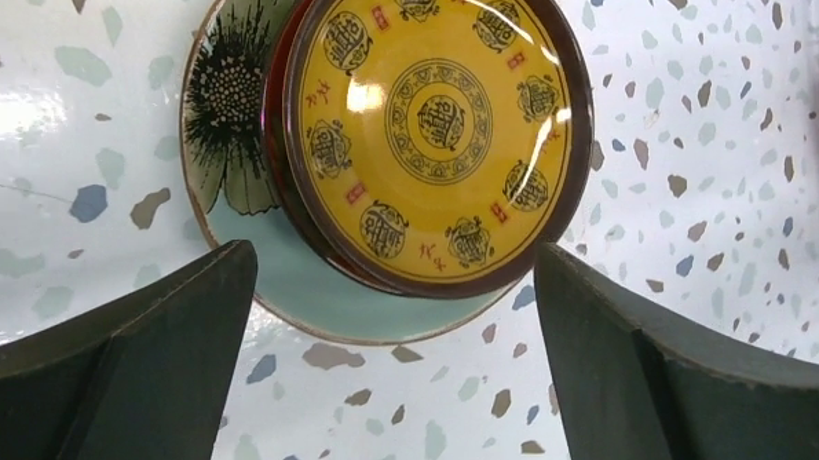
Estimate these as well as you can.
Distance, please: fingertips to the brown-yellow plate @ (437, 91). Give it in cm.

Approximately 10.3 centimeters

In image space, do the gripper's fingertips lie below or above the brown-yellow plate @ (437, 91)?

Below

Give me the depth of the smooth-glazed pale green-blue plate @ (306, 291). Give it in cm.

Approximately 23.3 centimeters

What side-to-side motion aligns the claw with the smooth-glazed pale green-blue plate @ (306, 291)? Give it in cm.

Left: 4.2 centimeters

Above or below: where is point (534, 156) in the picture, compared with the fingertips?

Above

